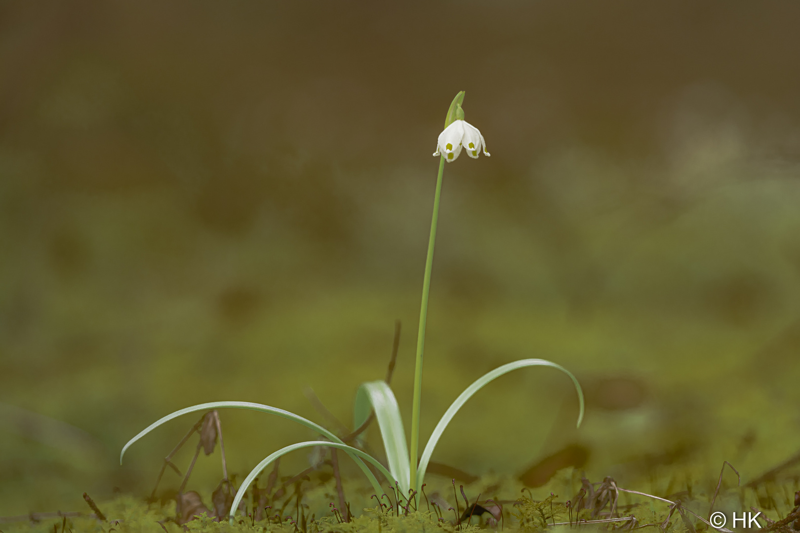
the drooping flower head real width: 2.8 cm
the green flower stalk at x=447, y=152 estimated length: 19.2 cm
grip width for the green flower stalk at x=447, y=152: 0.3 cm
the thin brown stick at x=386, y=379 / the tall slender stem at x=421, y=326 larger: the tall slender stem
